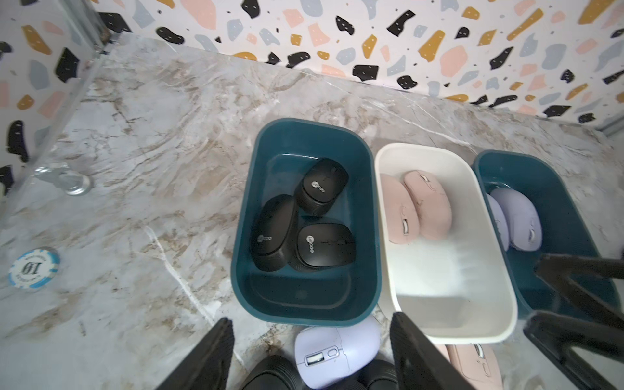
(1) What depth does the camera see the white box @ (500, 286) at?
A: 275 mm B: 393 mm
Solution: A
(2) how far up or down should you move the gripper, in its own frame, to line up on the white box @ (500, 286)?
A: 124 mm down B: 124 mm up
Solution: A
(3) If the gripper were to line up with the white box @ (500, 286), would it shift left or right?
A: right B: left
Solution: A
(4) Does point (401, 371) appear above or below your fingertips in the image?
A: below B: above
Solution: A
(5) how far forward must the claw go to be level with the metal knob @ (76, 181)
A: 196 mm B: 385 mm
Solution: A
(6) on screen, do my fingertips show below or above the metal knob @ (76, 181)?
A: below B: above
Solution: A
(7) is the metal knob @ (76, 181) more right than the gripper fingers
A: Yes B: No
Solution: B
